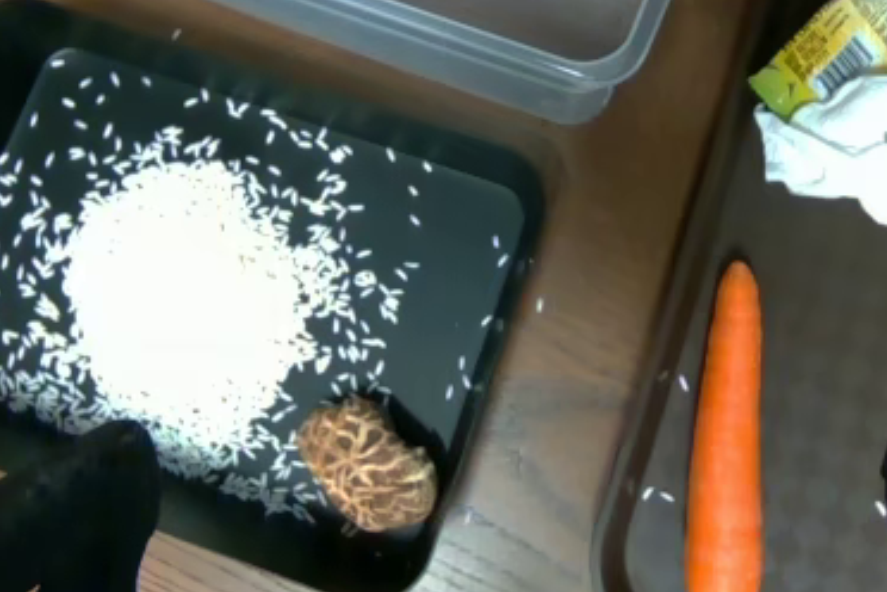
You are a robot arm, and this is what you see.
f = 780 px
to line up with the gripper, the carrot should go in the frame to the left.
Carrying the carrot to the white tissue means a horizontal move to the right in the frame.
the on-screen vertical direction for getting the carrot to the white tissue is up
